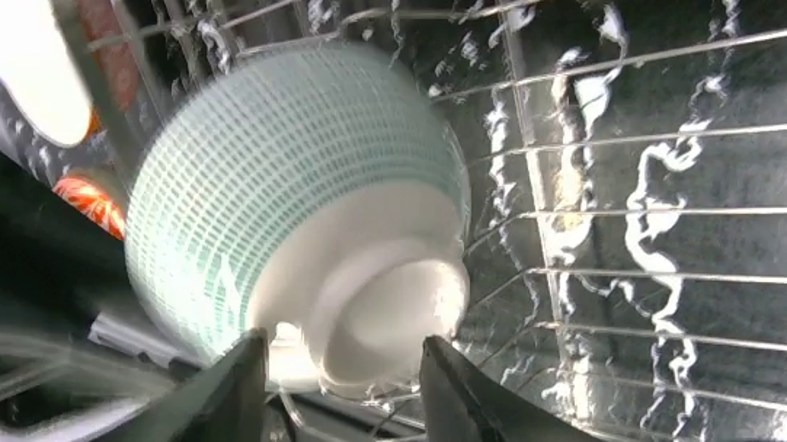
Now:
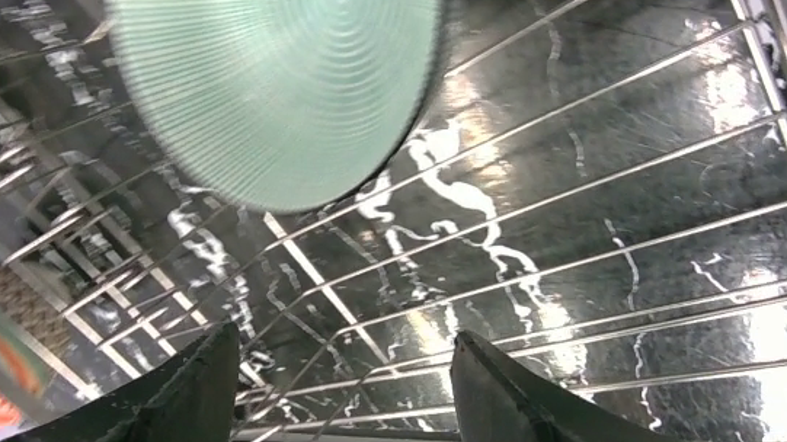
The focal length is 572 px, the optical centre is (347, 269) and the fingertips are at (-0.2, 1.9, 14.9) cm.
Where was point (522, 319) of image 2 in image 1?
[655, 393]
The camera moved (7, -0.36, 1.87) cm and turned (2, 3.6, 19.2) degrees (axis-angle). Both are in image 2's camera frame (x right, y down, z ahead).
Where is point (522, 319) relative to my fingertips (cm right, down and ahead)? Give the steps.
Same point in image 1: (655, 393)
Lens distortion: small
Corrected for the turn = (655, 393) rotated by (-2, -3.6, -19.2) degrees = (638, 310)
Parallax in x = 638 - 522 = 116 px
Pixels from centre = 638 - 347 = 291 px
Depth = (focal length * move right - pixels from centre * move ahead) / parallax = (572 * 7 - 291 * 1.87) / 116 = (4004 - 544.17) / 116 = 3459.83 / 116 = 29.8 cm
Right of the camera = (x - centre x) * depth / focal length = (522 - 347) * 29.8 / 572 = 9.1 cm
Down from the camera = (y - centre y) * depth / focal length = (319 - 269) * 29.8 / 572 = 2.6 cm
Offset = (right, down, depth) - fingertips = (9.1, 2.6, 29.8) - (-0.2, 1.9, 14.9) = (9.3, 0.7, 14.9) cm
Between the fingers? no
